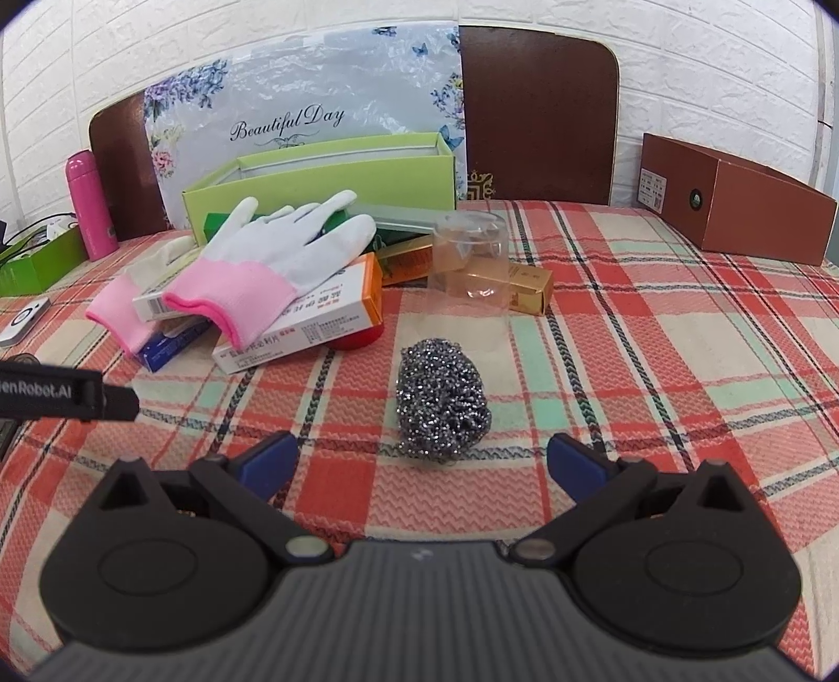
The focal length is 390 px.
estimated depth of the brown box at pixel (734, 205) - 311 millimeters
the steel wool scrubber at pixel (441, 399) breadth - 42 millimeters
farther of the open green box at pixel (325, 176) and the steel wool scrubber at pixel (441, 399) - the open green box
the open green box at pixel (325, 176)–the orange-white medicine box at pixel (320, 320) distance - 182 millimeters
